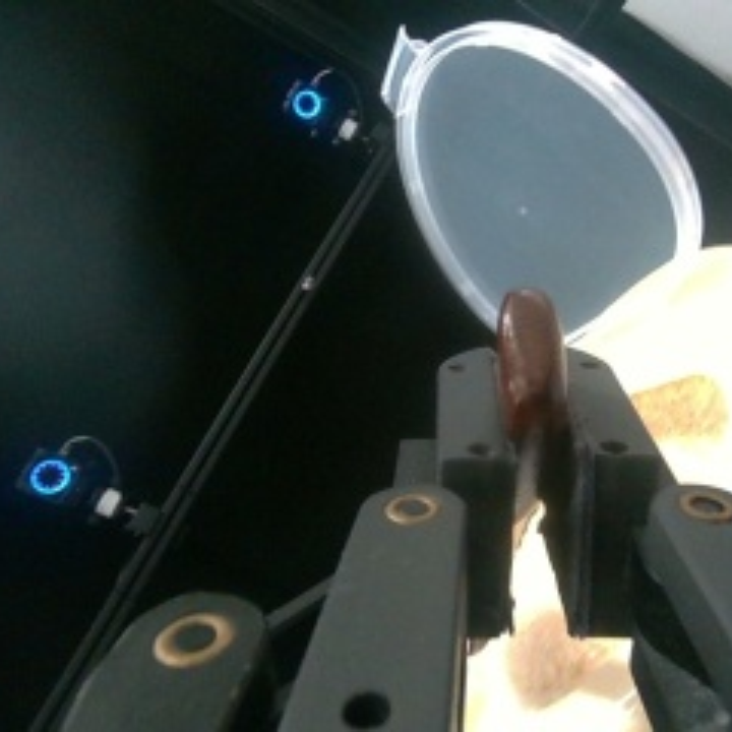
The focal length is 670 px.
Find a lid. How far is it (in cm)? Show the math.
Location: (547, 178)
Edges: (440, 41), (621, 290)
Apparent span = √((621 - 440)² + (290 - 41)²) = 308 px
Physical span ≈ 11.4 cm
Depth = focal length × physical span / apparent span = 670 × 11.4 / 308 = 24.8 cm
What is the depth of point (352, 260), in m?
1.342
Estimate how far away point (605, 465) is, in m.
0.077
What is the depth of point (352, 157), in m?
1.405
